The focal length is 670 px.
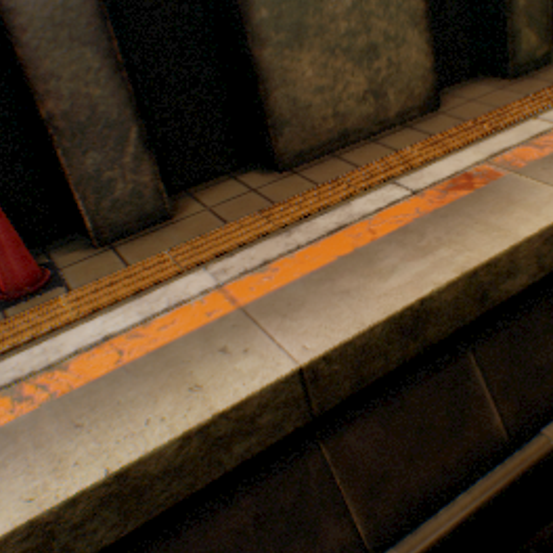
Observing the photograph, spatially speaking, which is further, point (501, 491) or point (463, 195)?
point (463, 195)

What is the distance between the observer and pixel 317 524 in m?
3.36

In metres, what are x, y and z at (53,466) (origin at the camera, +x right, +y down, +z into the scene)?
(-0.86, 0.74, 2.96)

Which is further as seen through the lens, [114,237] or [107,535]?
[114,237]

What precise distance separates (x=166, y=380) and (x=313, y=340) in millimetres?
689

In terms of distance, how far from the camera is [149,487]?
2.96m

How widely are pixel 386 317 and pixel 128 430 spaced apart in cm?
124

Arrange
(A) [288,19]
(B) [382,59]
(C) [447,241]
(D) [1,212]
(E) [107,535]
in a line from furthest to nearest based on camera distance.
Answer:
1. (B) [382,59]
2. (A) [288,19]
3. (D) [1,212]
4. (C) [447,241]
5. (E) [107,535]

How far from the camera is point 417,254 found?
3.63m

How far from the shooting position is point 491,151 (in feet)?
14.7

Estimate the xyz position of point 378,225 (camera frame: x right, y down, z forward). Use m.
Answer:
(0.63, -0.32, 3.99)

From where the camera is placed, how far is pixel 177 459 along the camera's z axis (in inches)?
117

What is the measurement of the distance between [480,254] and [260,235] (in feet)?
4.48

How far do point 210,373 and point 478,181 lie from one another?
215 cm

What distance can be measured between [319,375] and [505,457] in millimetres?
1218

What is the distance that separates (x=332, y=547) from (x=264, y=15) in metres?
3.21

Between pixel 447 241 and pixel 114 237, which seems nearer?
pixel 447 241

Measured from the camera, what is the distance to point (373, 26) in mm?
4760

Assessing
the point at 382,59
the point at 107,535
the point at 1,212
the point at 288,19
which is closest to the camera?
the point at 107,535

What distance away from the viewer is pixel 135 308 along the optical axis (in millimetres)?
3796

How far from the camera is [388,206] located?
4163 millimetres

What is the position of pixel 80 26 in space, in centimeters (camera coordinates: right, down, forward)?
(-108, -144, 390)

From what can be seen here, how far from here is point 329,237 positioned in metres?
3.99
